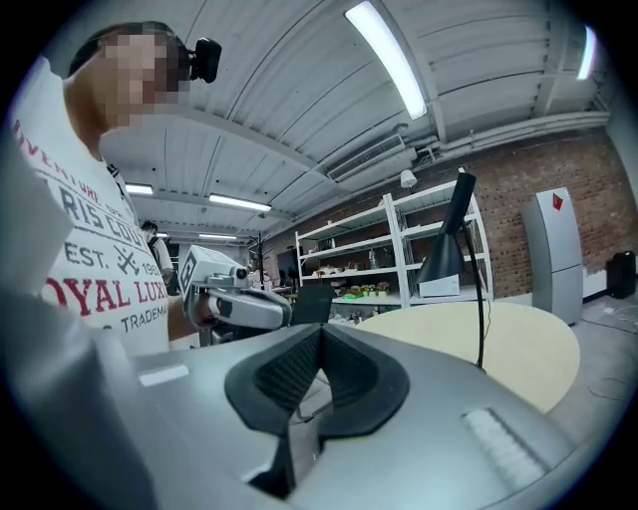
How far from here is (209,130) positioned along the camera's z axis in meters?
1.167

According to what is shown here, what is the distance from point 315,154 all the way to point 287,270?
9.237 feet

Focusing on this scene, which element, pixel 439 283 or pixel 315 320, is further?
pixel 439 283

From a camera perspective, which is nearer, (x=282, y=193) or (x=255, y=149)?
(x=255, y=149)

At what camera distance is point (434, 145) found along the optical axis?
1531mm

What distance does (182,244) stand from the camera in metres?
4.521

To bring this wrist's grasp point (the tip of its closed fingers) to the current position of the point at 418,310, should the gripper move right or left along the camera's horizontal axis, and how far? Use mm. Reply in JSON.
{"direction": "right", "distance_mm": 650}

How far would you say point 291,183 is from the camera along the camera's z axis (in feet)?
9.127

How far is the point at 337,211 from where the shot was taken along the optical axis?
3253 mm

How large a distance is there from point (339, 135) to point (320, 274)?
90.50 inches

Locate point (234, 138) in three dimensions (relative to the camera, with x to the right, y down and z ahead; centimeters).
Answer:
(-104.4, -136.5, 140.2)

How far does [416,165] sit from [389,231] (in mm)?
1186

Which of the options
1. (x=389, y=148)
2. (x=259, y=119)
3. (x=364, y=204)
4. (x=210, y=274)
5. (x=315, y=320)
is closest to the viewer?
(x=210, y=274)

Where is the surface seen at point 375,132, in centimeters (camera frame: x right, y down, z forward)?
(75.2, -168.2, 172.1)

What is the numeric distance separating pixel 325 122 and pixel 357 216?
136.8cm

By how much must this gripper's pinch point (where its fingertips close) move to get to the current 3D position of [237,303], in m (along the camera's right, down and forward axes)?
(-0.081, 0.000, 0.034)

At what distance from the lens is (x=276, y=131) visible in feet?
5.275

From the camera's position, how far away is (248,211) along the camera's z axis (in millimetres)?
3817

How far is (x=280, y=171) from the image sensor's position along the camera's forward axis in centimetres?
241.2

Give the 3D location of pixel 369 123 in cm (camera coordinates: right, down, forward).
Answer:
(62.2, -169.5, 155.9)

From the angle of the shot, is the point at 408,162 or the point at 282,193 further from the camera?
the point at 282,193

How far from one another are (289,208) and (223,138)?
249.2cm

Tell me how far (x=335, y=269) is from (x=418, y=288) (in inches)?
55.10

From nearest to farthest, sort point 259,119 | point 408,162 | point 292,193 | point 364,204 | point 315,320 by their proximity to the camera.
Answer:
point 315,320
point 259,119
point 408,162
point 364,204
point 292,193

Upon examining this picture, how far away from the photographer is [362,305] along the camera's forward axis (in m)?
2.484

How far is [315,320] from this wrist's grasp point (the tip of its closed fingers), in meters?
1.127

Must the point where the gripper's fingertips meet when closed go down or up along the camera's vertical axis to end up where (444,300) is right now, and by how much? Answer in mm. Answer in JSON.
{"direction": "down", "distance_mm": 471}
